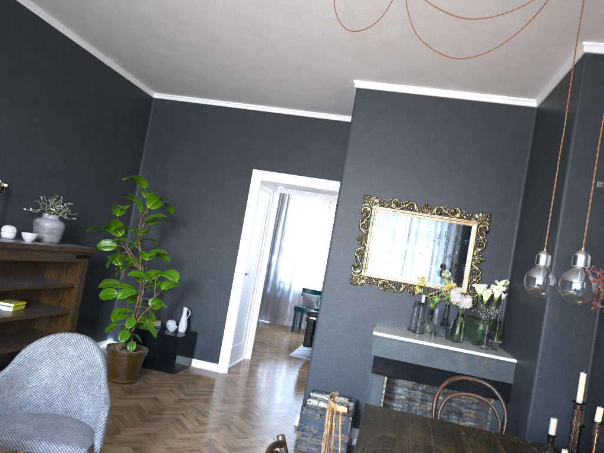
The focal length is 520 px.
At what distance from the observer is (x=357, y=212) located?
4491 millimetres

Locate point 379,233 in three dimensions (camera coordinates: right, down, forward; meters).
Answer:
(0.66, -0.01, 4.42)

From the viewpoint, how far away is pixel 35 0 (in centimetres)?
400

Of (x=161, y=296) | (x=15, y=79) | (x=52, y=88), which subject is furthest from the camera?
(x=161, y=296)

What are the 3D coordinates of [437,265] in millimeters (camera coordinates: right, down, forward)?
(1119, 255, 4323)

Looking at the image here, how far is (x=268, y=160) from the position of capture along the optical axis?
19.2 feet

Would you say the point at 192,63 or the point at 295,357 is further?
the point at 295,357

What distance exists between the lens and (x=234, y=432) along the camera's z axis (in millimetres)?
4008

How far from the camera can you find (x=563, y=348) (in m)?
3.11

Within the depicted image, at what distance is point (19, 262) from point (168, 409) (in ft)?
5.72

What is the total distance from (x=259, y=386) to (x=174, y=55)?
132 inches

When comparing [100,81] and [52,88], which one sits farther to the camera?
[100,81]

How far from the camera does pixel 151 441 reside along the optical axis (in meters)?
3.57

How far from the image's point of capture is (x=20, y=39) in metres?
4.04

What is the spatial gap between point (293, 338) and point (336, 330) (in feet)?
14.8

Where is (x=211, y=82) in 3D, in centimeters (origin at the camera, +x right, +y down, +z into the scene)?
(-92, -155, 534)

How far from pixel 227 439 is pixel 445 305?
6.51ft

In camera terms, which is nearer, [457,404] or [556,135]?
[556,135]

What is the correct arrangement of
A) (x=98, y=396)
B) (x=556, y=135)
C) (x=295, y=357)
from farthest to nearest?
(x=295, y=357), (x=556, y=135), (x=98, y=396)

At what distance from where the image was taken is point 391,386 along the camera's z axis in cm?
430

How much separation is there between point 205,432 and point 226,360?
1858mm

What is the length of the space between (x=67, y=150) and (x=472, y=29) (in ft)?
11.8

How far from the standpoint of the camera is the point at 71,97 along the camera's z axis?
4.72 meters
